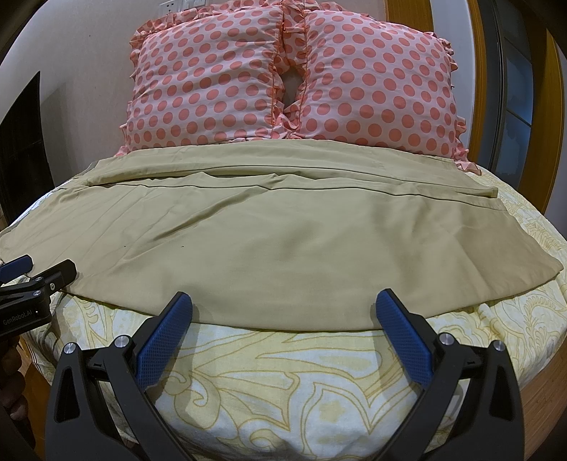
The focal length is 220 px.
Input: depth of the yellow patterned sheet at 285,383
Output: 3.1 in
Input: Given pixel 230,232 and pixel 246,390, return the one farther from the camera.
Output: Pixel 230,232
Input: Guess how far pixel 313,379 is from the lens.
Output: 3.2 in
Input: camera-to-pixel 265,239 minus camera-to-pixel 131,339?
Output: 4.1 in
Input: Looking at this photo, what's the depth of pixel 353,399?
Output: 2.8 in
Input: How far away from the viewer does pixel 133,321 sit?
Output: 3.9 in
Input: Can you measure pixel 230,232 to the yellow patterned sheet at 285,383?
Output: 4.8 in
